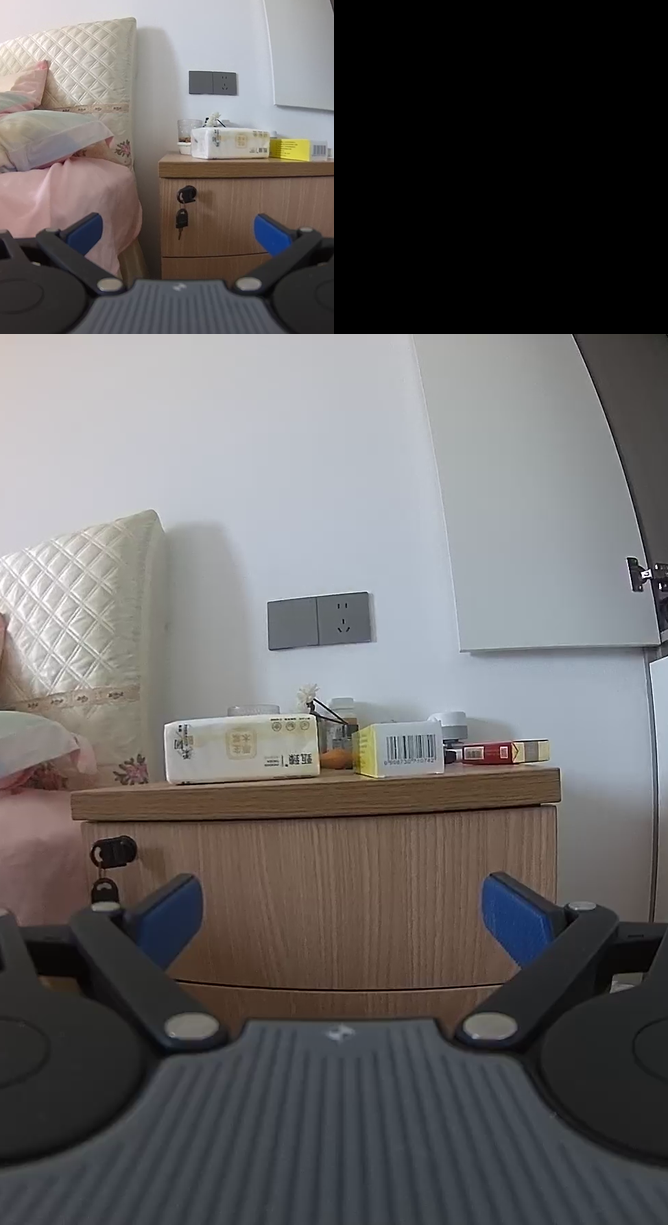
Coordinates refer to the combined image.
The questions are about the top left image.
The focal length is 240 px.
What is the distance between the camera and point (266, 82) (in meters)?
0.752

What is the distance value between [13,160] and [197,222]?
0.321 m

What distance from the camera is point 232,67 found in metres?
0.754

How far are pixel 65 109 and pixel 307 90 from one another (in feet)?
2.736

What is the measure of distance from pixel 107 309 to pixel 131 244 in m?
0.471

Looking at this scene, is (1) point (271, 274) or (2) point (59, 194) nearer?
(1) point (271, 274)

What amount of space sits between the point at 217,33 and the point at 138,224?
69.2 cm

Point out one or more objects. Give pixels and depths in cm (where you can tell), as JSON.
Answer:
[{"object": "key", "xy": [183, 219], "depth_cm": 35.2}, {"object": "glass", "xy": [188, 133]}, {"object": "wooden nightstand", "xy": [259, 168], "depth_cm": 35.2}, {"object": "tissue pack", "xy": [230, 142], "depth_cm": 39.7}, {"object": "yellow box", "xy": [292, 149], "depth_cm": 39.8}]

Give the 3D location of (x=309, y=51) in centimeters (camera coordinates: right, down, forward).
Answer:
(54.0, -44.2, 69.8)

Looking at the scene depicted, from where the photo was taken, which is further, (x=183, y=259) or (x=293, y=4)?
(x=293, y=4)

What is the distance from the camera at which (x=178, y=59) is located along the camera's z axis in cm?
76.1

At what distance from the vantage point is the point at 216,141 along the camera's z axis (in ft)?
1.283

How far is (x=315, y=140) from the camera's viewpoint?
13.81 inches

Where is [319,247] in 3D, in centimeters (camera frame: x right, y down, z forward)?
(6.0, 3.3, 7.6)

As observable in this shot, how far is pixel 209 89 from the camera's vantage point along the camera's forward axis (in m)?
0.767

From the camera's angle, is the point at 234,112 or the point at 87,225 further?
the point at 234,112

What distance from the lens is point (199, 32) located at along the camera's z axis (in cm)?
74.5

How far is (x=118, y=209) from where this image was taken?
463 mm
